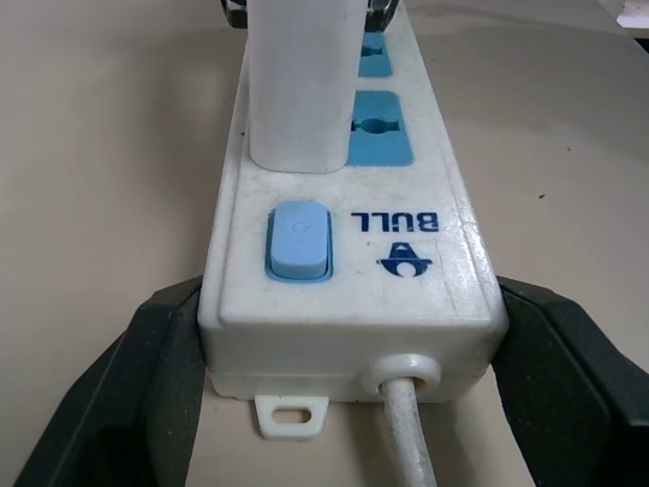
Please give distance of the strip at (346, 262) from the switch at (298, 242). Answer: Around 0.4in.
